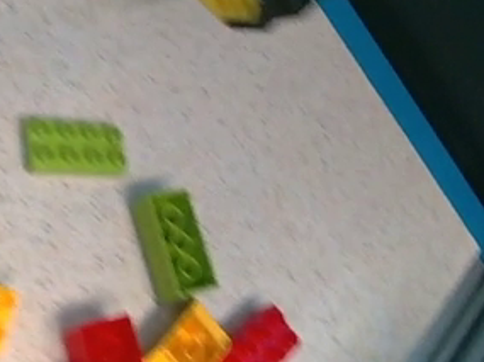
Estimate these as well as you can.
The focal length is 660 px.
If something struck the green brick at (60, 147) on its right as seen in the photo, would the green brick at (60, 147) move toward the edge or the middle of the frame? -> the edge
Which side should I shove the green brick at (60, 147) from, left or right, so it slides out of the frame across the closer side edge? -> right
